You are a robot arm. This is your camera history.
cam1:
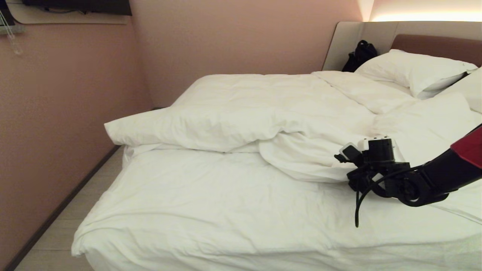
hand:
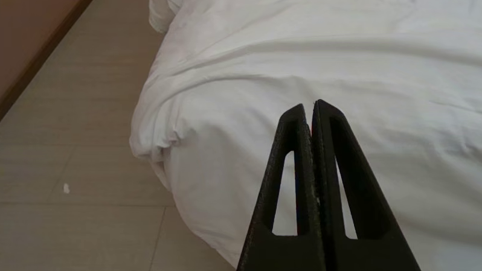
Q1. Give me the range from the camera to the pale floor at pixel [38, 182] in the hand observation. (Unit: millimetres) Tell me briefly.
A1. 1034mm.

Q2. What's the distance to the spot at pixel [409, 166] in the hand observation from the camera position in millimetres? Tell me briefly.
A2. Approximately 364mm.

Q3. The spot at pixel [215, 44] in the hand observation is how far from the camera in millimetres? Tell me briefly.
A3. Around 406mm.

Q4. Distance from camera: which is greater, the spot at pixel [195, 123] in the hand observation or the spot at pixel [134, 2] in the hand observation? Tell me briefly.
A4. The spot at pixel [134, 2] in the hand observation is the farther one.

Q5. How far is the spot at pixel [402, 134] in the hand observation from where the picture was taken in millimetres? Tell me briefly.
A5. Approximately 352mm.

